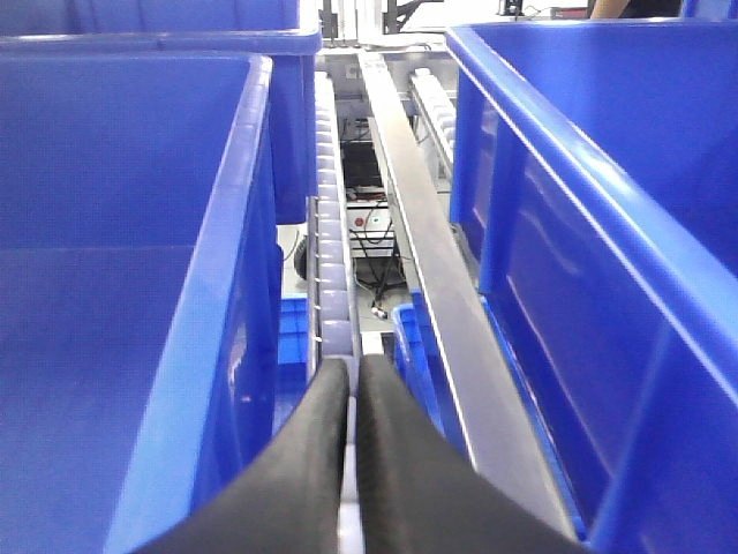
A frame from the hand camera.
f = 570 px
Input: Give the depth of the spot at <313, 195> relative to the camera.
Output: 53.2 centimeters
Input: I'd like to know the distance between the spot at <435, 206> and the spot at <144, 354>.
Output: 22.5 centimeters
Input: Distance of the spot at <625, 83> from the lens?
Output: 46.0 centimeters
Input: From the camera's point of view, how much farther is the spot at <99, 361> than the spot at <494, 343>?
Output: 7.7 centimeters
